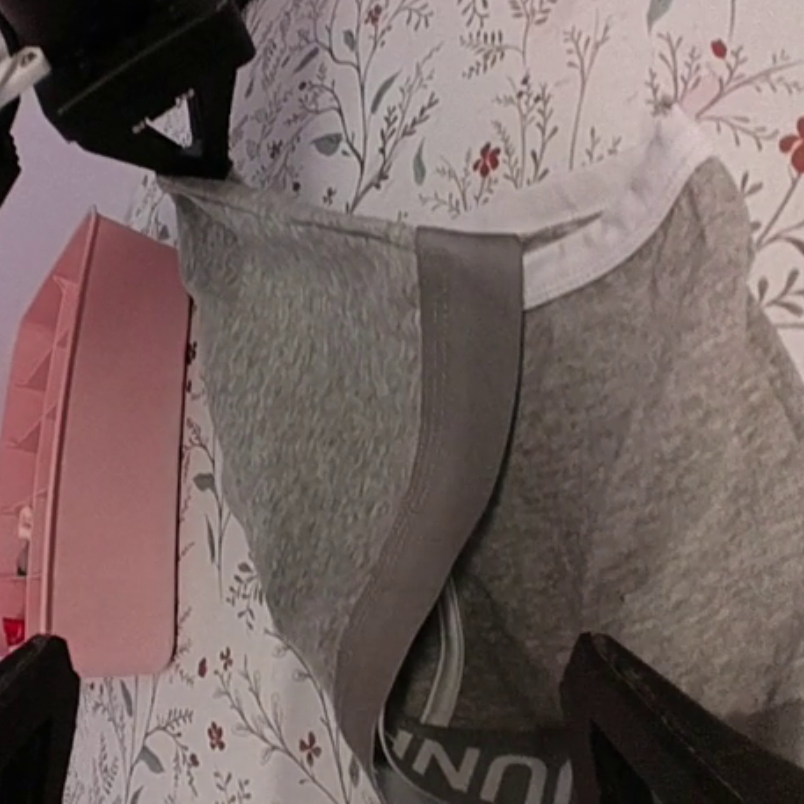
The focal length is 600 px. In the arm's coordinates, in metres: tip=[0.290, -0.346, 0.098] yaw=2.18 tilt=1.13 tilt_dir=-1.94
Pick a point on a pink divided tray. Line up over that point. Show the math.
Pink divided tray: pixel (87, 465)
Where the gripper would land: (558, 642)
Offset right in the picture ≈ -0.237 m
Offset up in the picture ≈ 0.087 m
Picture right, in the arm's axes = (cos(yaw), sin(yaw)) = (cos(2.18), sin(2.18)) = (-0.572, 0.820)
Picture up, in the arm's axes = (-sin(yaw), cos(yaw)) = (-0.820, -0.572)
Move = offset right × picture right + offset up × picture up = -0.237 × (-0.572, 0.820) + 0.087 × (-0.820, -0.572) = (0.064, -0.244) m
Target = tip + move = (0.290, -0.346) + (0.064, -0.244) = (0.354, -0.590) m
Distance to move = √(0.064² + (-0.244)²) = 0.252 m
Lined up before moving (within 0.02 m)? 0.252 ≥ 0.02, so no
